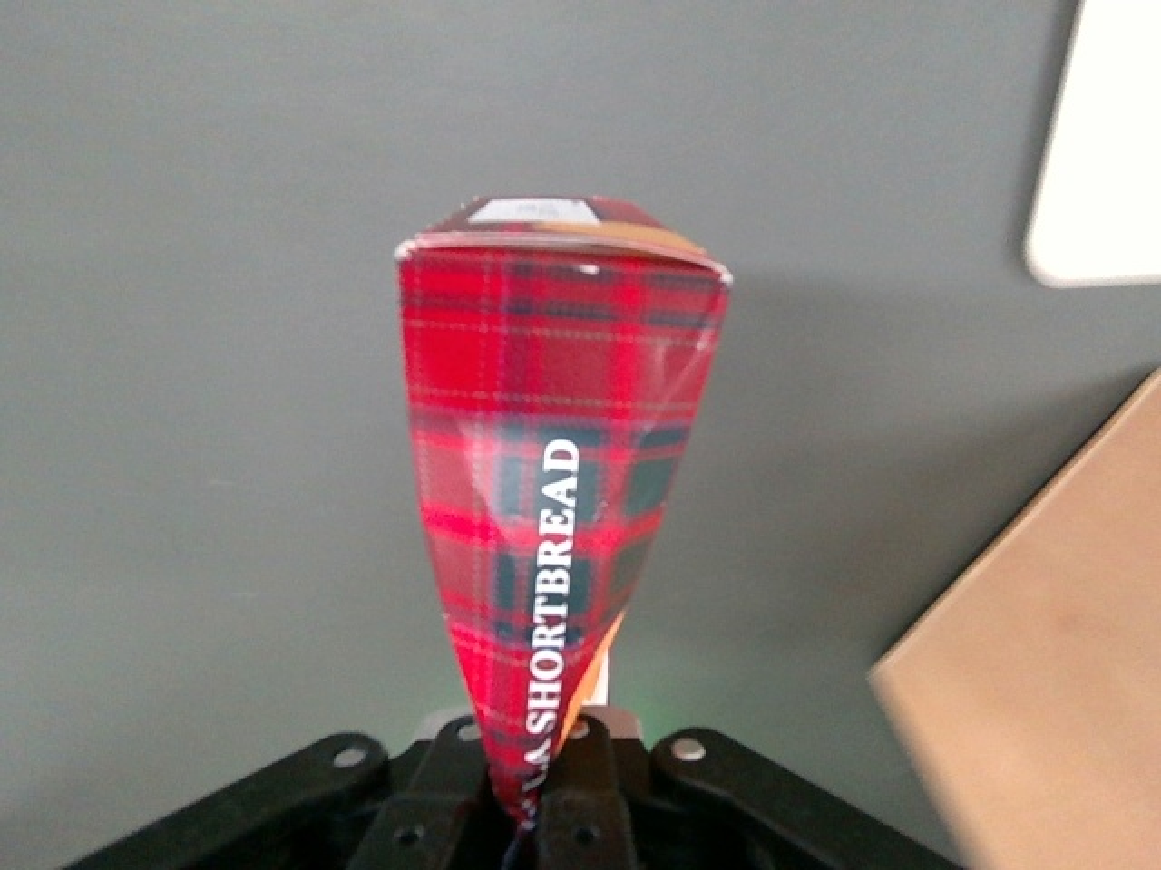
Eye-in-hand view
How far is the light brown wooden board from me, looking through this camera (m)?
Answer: 0.508 m
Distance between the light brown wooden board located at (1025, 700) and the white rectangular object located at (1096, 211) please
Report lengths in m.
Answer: 0.350 m
